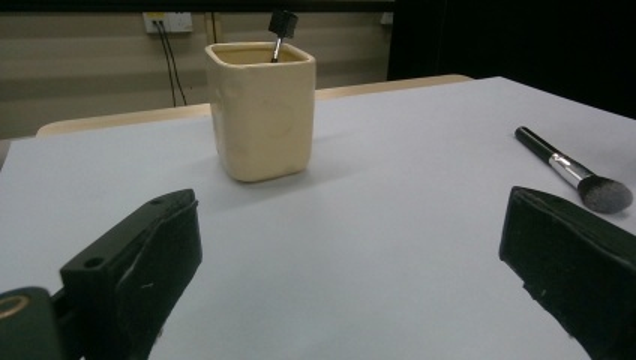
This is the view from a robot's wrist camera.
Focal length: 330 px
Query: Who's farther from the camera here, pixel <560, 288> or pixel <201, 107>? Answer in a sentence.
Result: Pixel <201, 107> is further away.
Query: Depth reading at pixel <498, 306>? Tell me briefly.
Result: Estimated at 20.6 centimetres.
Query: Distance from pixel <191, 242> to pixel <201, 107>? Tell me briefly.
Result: Roughly 47.1 centimetres.
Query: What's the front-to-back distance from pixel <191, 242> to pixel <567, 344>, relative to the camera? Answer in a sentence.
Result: My estimate is 10.6 centimetres.
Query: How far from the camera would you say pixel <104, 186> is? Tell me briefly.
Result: Maybe 28.8 centimetres.
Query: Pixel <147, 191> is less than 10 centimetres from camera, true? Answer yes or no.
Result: no
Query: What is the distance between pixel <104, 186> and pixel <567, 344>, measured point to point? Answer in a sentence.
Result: My estimate is 36.1 centimetres.
